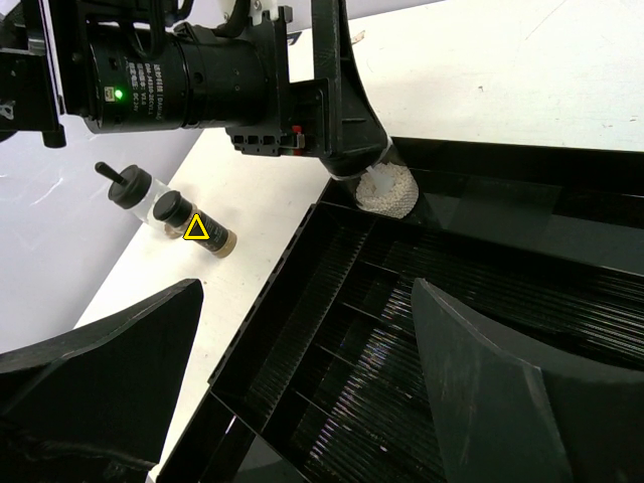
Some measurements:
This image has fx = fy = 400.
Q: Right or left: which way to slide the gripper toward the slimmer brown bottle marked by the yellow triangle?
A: left
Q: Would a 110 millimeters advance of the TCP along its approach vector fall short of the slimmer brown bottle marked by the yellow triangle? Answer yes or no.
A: yes
